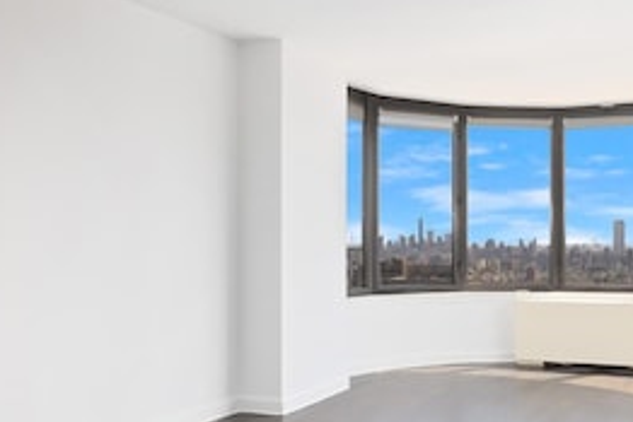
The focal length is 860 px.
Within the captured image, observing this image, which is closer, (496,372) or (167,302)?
(167,302)

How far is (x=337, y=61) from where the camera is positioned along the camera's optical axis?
649 cm

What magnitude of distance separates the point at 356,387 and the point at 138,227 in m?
2.53

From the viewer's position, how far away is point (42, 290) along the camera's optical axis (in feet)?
14.7

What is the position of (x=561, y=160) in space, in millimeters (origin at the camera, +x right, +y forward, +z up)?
(2397, 8245, 505)

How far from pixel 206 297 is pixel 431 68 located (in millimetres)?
2438

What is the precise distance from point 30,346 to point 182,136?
1.70m

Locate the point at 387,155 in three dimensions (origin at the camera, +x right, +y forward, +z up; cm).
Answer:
(69, 819, 51)

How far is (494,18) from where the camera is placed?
5.07 m

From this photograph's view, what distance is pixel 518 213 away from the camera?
8395 mm

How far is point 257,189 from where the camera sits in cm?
599

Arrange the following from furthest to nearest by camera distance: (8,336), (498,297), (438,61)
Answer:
(498,297)
(438,61)
(8,336)

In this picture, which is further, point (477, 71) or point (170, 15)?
point (477, 71)

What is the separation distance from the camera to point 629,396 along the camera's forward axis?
6152mm

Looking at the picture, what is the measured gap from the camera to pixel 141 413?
5.12m

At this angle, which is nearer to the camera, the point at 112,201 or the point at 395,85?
the point at 112,201

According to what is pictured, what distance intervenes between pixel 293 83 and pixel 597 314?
11.1 ft

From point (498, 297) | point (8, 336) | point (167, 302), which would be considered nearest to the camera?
point (8, 336)

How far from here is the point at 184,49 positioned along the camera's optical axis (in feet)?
18.4

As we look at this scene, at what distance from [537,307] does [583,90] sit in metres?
1.98

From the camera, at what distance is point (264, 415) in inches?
228

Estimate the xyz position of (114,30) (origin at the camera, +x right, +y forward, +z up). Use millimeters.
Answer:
(-1048, 5038, 955)

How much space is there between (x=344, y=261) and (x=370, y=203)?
132 cm
